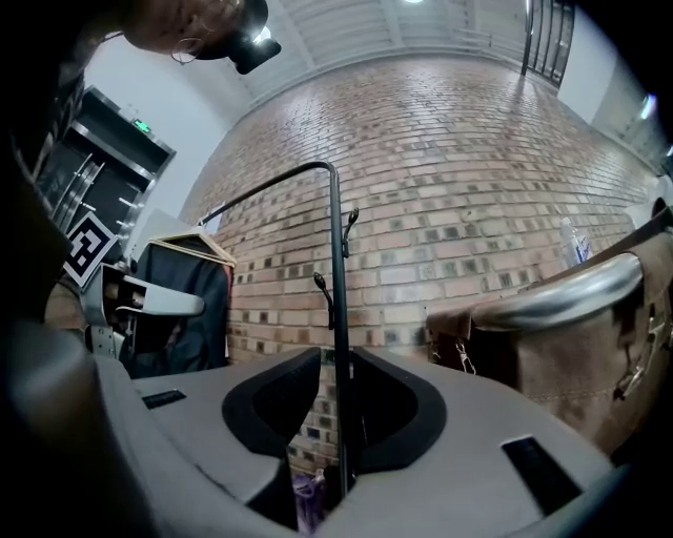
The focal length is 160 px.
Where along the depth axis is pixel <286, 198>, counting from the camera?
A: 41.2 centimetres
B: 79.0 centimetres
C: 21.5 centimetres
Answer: B
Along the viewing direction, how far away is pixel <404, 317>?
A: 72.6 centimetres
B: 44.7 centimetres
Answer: B
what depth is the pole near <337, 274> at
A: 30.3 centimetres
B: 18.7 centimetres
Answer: A
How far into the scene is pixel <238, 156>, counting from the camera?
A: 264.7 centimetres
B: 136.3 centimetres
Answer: B
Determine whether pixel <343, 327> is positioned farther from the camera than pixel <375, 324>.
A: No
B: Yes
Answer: A
